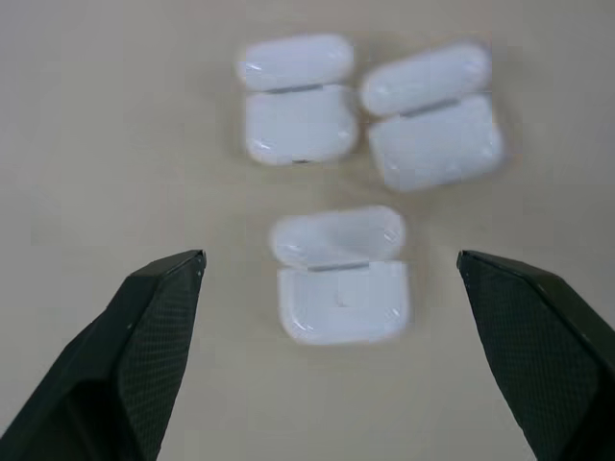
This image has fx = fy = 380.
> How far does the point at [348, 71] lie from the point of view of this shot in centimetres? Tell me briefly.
Depth: 15.5cm.
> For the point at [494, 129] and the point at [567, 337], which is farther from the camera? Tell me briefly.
Farther: the point at [494, 129]
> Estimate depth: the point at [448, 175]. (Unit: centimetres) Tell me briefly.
Roughly 14.0cm from the viewpoint.
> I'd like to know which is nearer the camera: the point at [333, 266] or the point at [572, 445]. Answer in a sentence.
The point at [572, 445] is in front.
